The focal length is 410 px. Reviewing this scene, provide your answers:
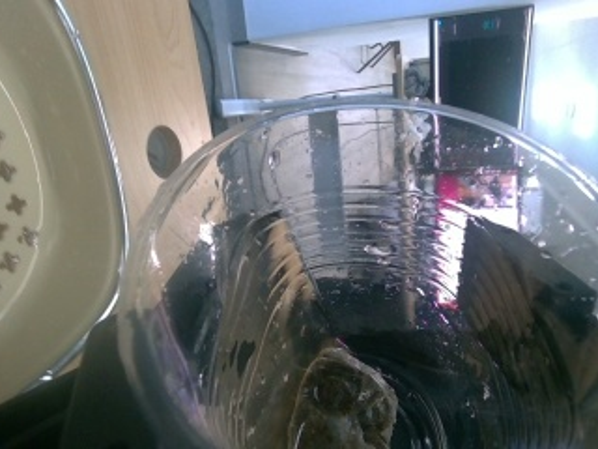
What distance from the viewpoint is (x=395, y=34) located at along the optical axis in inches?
62.67

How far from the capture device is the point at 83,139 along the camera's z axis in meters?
0.160

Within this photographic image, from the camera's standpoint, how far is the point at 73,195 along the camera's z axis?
0.166 metres

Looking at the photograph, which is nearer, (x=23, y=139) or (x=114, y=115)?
(x=23, y=139)

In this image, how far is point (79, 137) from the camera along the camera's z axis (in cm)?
16.0

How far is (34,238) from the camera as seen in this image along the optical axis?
6.33 inches

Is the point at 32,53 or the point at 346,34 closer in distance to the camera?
the point at 32,53

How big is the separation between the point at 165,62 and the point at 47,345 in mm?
295

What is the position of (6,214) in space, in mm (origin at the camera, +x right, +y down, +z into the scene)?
(-105, -4, 152)

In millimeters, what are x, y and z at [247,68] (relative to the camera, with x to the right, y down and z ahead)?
(-218, -674, 1767)

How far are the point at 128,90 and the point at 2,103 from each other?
7.42 inches

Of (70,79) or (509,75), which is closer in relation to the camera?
(70,79)

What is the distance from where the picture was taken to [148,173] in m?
0.355

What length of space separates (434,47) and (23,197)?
1591mm

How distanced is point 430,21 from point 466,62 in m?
0.199

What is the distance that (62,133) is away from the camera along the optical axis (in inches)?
6.29

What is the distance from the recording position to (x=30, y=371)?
0.460 ft

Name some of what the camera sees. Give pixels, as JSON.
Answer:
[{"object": "tipped wet plastic cup", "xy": [413, 281]}]
